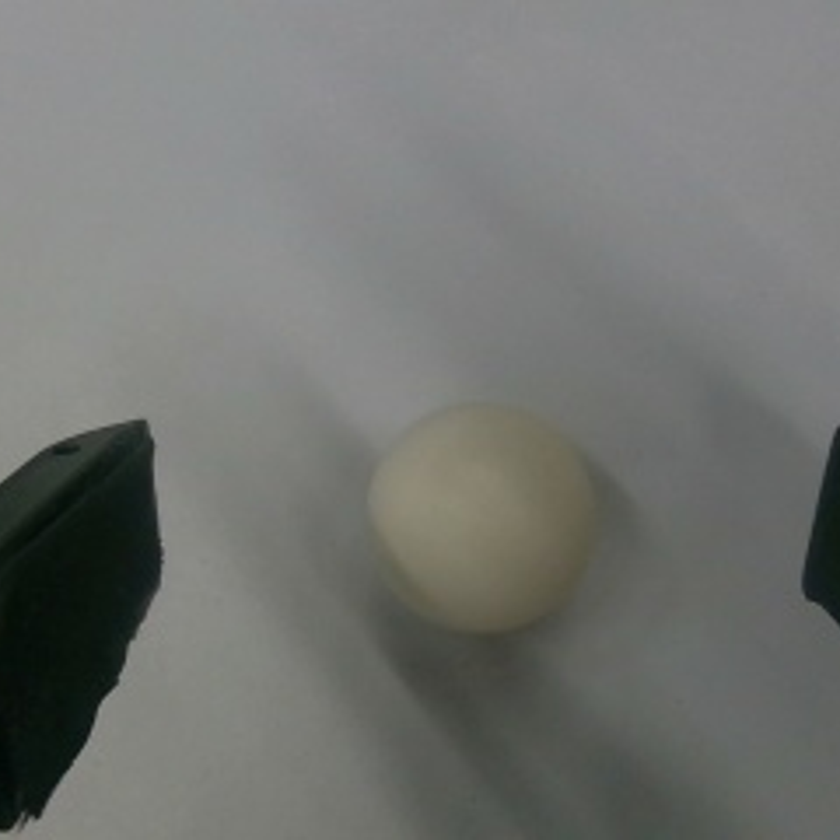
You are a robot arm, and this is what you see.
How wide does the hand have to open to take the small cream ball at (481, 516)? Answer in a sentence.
Edge to edge, the small cream ball at (481, 516) spans 3.8 centimetres.
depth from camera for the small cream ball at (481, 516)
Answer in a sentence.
The estimated depth of the small cream ball at (481, 516) from the camera is 12.3 centimetres.
